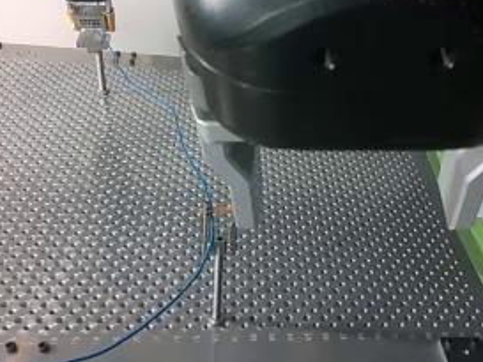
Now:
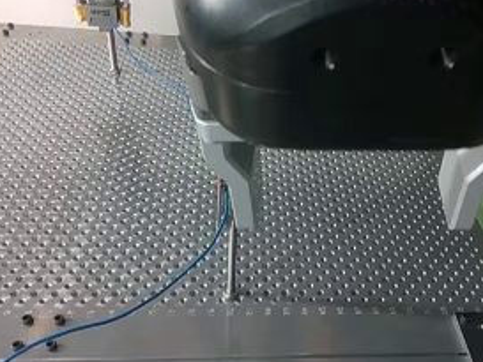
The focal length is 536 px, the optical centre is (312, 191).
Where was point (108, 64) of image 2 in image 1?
[97, 84]
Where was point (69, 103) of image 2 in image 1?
[57, 124]
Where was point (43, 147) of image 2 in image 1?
[30, 169]
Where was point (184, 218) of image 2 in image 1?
[171, 241]
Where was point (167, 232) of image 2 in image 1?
[153, 256]
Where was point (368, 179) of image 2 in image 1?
[355, 201]
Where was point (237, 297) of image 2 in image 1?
[223, 323]
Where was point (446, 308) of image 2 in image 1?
[431, 333]
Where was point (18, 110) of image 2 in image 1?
[5, 131]
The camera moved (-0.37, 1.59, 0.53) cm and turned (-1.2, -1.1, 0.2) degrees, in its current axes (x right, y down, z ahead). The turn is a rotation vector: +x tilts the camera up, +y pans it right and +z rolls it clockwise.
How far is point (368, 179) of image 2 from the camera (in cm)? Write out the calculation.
Match in image 1: (355, 201)
Lens distortion: small
Corrected for the turn = (355, 201) rotated by (1.2, 1.1, -0.2) degrees = (365, 190)
Parallax in y = 190 − 179 = 11 px
Pixels from centre = 190 − 191 = -1 px
Depth = (focal length × move down − pixels from centre × move ahead) ÷ parallax = (536 × 1.59 − (-1) × 0.53) ÷ 11 = (852.24 − (-0.53)) ÷ 11 = 852.77 ÷ 11 = 77.5 cm
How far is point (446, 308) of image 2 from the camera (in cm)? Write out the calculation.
Match in image 1: (431, 333)
Lens distortion: small
Corrected for the turn = (431, 333) rotated by (1.2, 1.1, -0.2) degrees = (442, 321)
Parallax in y = 321 − 308 = 13 px
Pixels from centre = 321 − 191 = 130 px
Depth = (focal length × move down − pixels from centre × move ahead) ÷ parallax = (536 × 1.59 − 130 × 0.53) ÷ 13 = (852.24 − 68.9) ÷ 13 = 783.34 ÷ 13 = 60.3 cm
